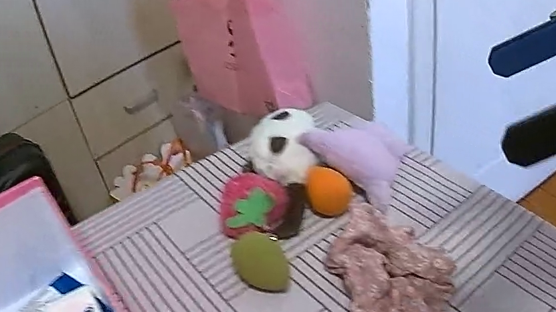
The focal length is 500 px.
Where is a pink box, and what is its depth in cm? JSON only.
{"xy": [11, 245], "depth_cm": 38.9}
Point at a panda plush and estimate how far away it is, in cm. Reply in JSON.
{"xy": [282, 158], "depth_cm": 47.0}
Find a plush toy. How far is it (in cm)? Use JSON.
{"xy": [330, 191], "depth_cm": 45.4}
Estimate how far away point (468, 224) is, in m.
0.437
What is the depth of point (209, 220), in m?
0.482
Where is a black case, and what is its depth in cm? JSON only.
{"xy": [18, 158], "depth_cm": 88.7}
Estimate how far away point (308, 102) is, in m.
0.944
